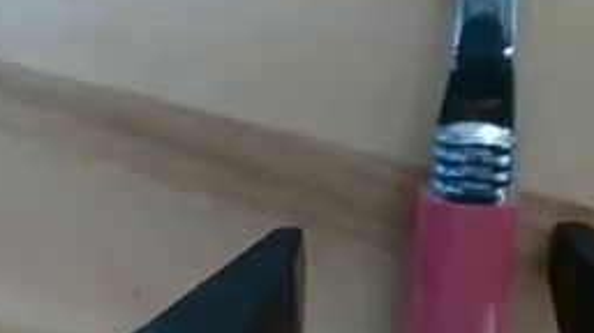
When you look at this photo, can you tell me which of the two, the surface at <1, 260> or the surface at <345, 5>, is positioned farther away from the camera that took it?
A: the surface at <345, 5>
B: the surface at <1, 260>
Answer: B
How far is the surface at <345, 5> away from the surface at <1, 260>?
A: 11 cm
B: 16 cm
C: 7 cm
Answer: C
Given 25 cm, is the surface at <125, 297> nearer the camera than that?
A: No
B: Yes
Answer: B
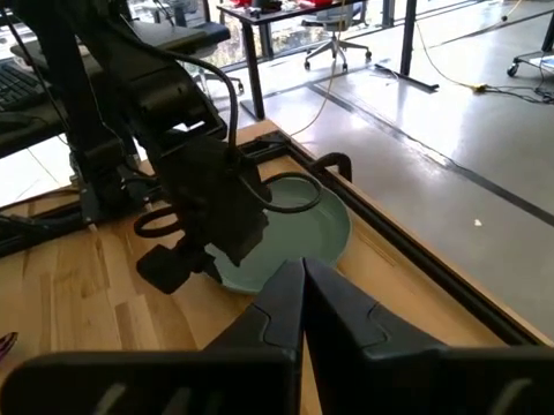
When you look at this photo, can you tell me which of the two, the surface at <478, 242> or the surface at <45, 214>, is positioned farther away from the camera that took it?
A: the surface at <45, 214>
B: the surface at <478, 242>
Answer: B
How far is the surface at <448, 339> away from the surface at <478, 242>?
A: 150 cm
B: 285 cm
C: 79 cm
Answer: A
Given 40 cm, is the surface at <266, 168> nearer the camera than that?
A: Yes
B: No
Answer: B
